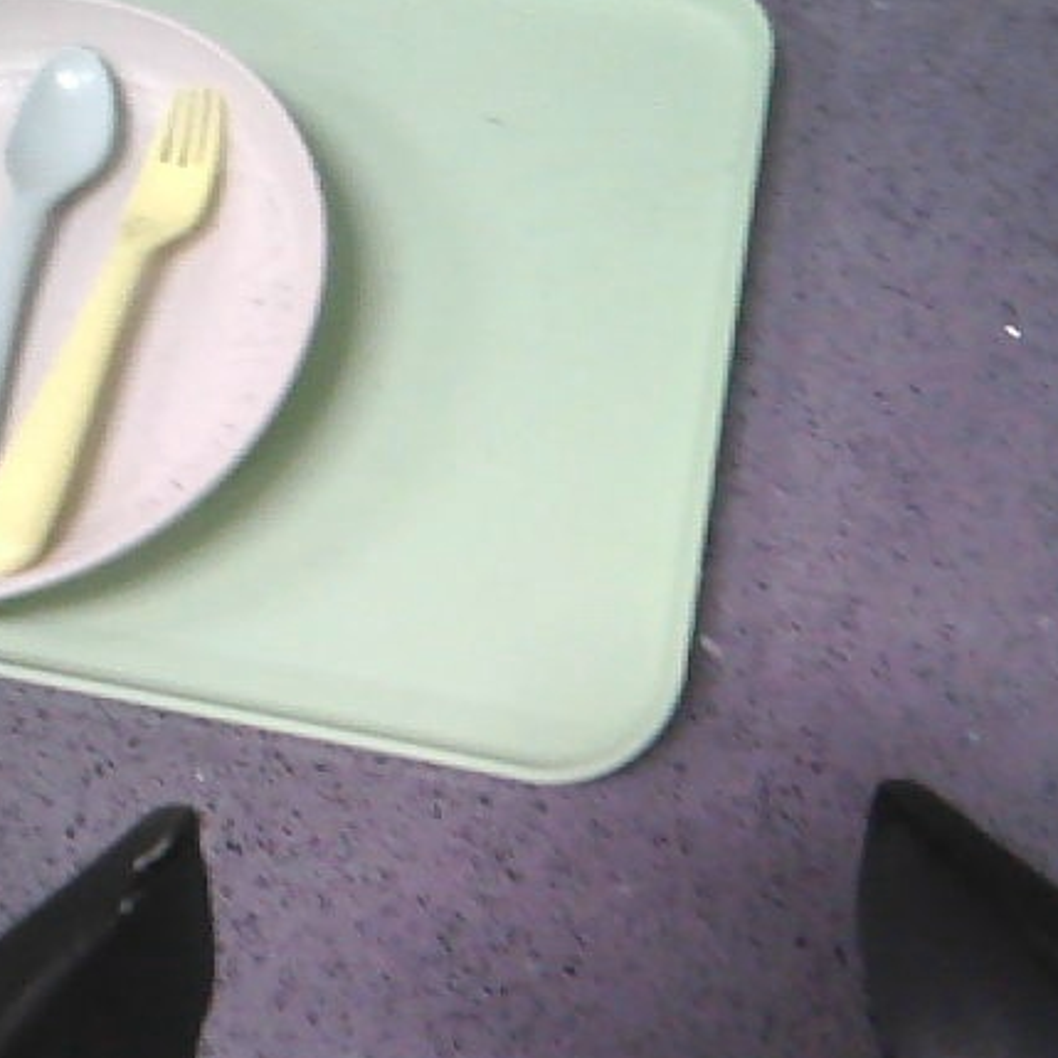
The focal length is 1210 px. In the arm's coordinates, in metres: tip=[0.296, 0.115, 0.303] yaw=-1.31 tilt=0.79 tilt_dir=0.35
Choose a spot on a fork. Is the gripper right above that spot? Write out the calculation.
Fork: pixel (18, 514)
Going straight down, the gripper lands at: (629, 1022)
Offset right in the picture ~ -0.155 m
Offset up in the picture ~ 0.127 m
Picture right, in the arm's axes = (cos(yaw), sin(yaw)) = (cos(-1.31), sin(-1.31)) = (0.258, -0.966)
Picture up, in the arm's axes = (-sin(yaw), cos(yaw)) = (0.966, 0.258)
Move = offset right * picture right + offset up * picture up = -0.155 * (0.258, -0.966) + 0.127 * (0.966, 0.258) = (0.083, 0.182) m
Goal = tip + move = (0.296, 0.115) + (0.083, 0.182) = (0.379, 0.297) m
Distance to move = sqrt(0.083**2 + 0.182**2) = 0.200 m
Lined up (within 0.02 m)? 0.200 >= 0.02, so no
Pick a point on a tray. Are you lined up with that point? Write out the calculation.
Tray: pixel (445, 570)
Going straight down, the gripper lands at: (629, 1022)
Offset right in the picture ~ -0.044 m
Offset up in the picture ~ 0.115 m
Picture right, in the arm's axes = (cos(yaw), sin(yaw)) = (cos(-1.31), sin(-1.31)) = (0.258, -0.966)
Picture up, in the arm's axes = (-sin(yaw), cos(yaw)) = (0.966, 0.258)
Move = offset right * picture right + offset up * picture up = -0.044 * (0.258, -0.966) + 0.115 * (0.966, 0.258) = (0.100, 0.072) m
Goal = tip + move = (0.296, 0.115) + (0.100, 0.072) = (0.396, 0.187) m
Distance to move = sqrt(0.100**2 + 0.072**2) = 0.123 m
Lined up (within 0.02 m)? 0.123 >= 0.02, so no
